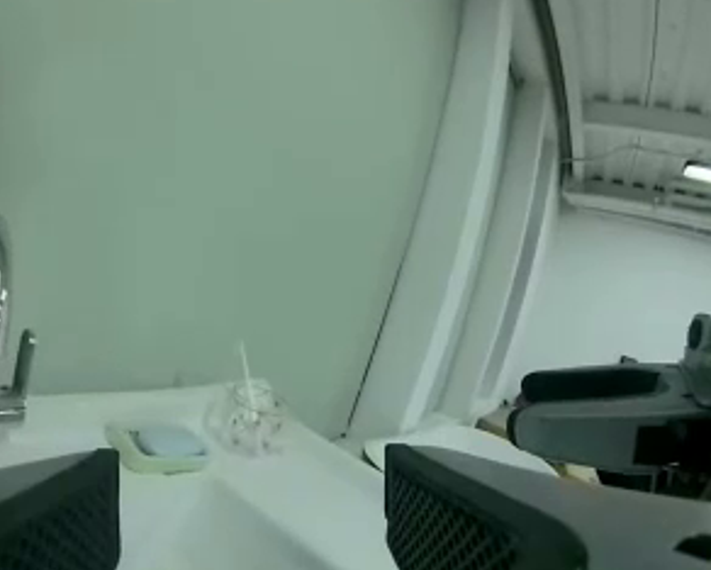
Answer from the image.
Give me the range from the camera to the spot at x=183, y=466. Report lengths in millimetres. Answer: 384 mm
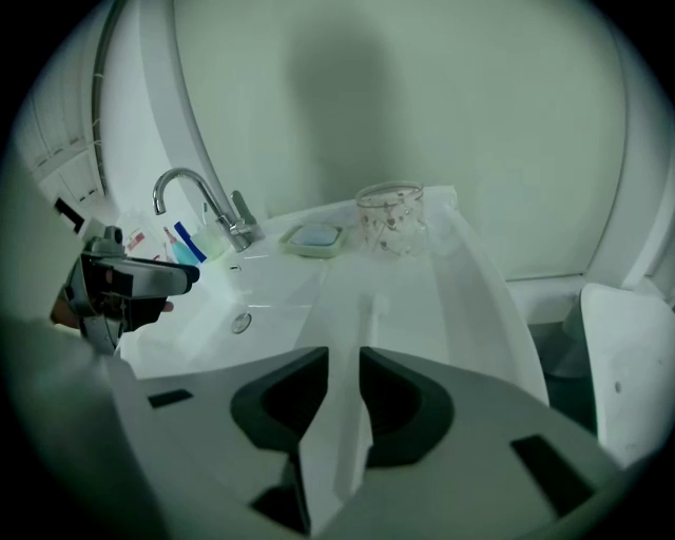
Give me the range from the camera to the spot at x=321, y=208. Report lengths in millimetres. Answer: 327 mm
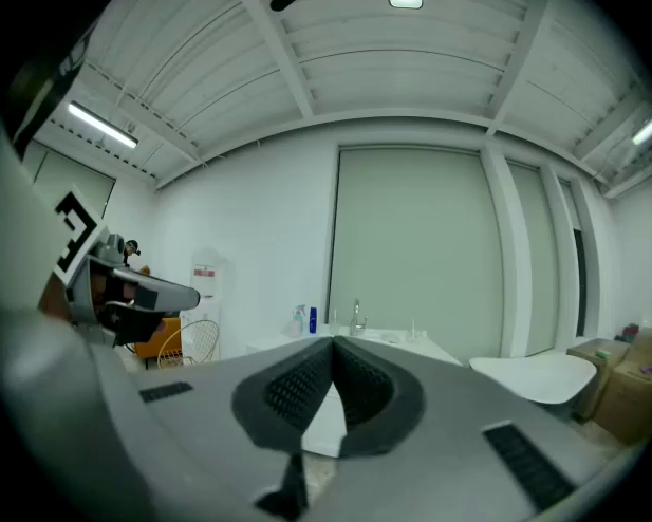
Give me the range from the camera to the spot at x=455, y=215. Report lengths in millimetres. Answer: 1170 mm
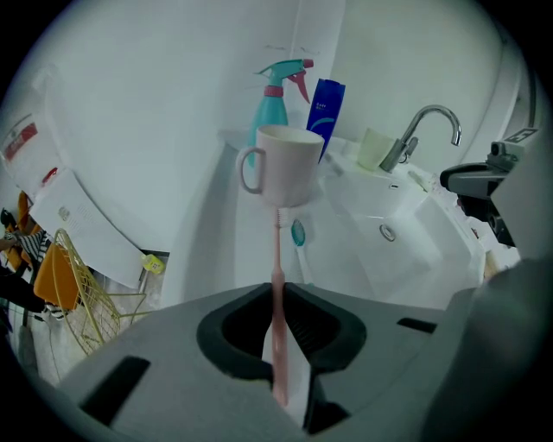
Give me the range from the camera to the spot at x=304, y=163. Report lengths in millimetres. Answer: 137 mm
